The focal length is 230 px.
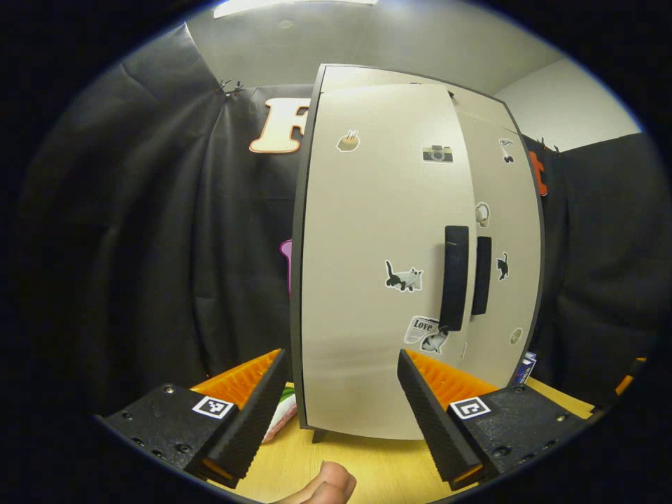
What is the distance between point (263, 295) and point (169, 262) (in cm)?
32.9

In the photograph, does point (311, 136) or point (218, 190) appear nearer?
point (311, 136)

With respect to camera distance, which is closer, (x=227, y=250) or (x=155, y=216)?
(x=155, y=216)

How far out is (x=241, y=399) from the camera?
76 millimetres

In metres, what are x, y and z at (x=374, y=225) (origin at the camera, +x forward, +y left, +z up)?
(0.300, -0.052, 0.041)

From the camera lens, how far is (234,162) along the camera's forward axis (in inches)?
26.30

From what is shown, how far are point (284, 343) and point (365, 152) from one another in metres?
0.70

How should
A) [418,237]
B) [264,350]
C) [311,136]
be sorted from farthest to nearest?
[264,350] > [311,136] > [418,237]

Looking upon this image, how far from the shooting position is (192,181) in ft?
1.89

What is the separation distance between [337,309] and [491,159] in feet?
1.40

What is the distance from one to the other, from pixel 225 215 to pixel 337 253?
52.8 cm

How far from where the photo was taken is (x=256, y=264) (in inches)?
27.19

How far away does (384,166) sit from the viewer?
302 mm

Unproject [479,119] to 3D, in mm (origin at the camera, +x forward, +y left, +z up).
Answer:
(332, -313, 337)

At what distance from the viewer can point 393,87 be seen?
31.1cm

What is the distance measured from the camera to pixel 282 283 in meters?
0.70

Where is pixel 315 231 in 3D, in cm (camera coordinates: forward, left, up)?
(31.3, 2.9, 3.3)

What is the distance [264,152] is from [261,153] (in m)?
0.01

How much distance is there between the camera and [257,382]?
96 mm

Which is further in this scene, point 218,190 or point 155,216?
point 218,190

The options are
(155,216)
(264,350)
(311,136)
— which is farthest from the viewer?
(264,350)

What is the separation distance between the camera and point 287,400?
469 millimetres

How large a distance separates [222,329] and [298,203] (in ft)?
1.88
